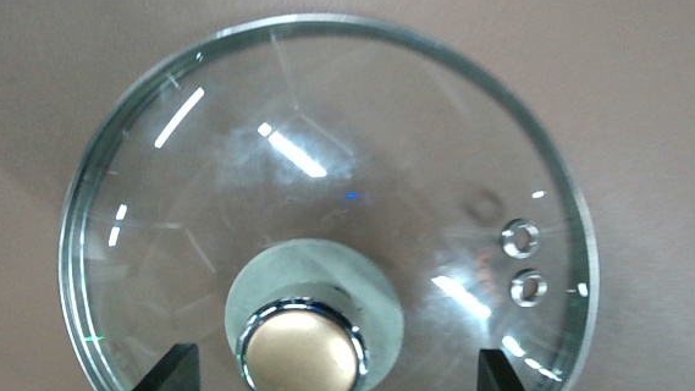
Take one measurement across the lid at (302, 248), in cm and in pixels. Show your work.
Real size: about 24.5 cm
Edge pixels: (61, 248), (594, 248)
Apparent size = 594 - 61 = 533 px
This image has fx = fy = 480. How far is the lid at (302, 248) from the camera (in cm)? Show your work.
Distance from the camera = focal length * real size / apparent size = 480 * 24.5 / 533 = 22.1 cm
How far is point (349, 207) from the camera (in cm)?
21.1
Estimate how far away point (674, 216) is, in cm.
20.5
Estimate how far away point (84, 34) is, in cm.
20.1
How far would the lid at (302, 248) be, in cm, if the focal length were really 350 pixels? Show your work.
Distance from the camera = focal length * real size / apparent size = 350 * 24.5 / 533 = 16.1 cm
